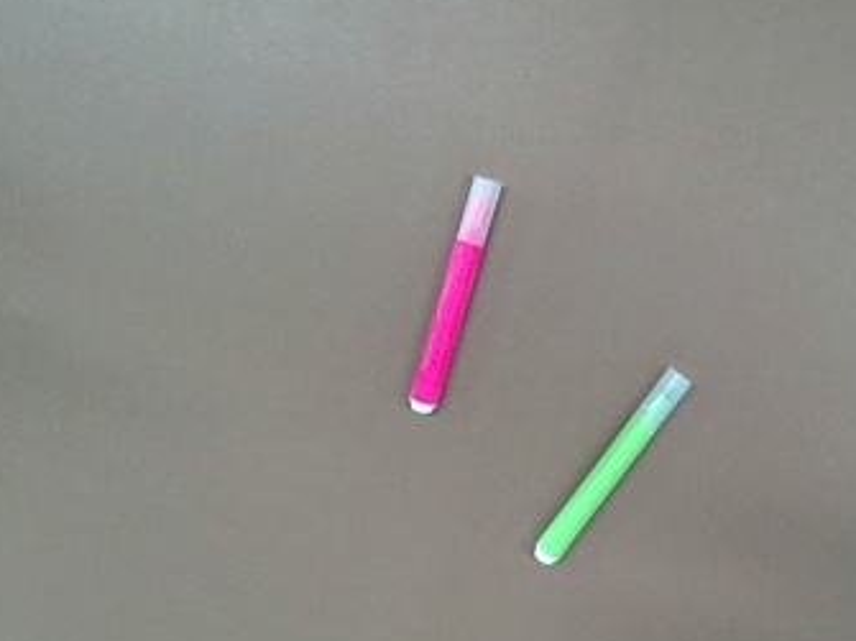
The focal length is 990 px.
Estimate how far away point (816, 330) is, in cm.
54.3
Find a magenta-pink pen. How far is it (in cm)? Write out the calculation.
Pixel: (433, 371)
Edge pixels: (420, 413), (489, 180)
Span in pixels = √((489 − 420)² + (413 − 180)²) = 243 px
True span ≈ 13.3 cm
Distance = focal length × true span ÷ span in pixels = 990 × 13.3 ÷ 243 = 54.2 cm
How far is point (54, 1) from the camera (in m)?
0.525
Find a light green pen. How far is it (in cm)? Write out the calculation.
Pixel: (670, 389)
Edge pixels: (541, 561), (682, 373)
Span in pixels = √((682 − 541)² + (561 − 373)²) = 235 px
True span ≈ 13.3 cm
Distance = focal length × true span ÷ span in pixels = 990 × 13.3 ÷ 235 = 56.0 cm
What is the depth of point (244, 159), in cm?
53.7
